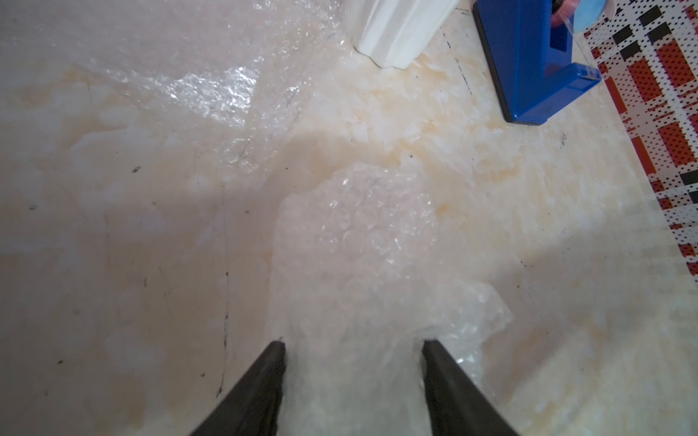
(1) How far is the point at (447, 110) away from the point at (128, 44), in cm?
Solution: 23.5
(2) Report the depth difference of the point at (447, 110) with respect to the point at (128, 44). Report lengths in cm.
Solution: 11.5
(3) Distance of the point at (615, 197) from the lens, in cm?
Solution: 32.9
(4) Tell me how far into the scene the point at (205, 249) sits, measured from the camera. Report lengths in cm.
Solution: 13.3
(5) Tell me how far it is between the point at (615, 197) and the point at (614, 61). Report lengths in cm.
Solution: 28.7
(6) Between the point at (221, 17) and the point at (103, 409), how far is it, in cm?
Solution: 18.6
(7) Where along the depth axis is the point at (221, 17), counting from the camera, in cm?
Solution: 13.3
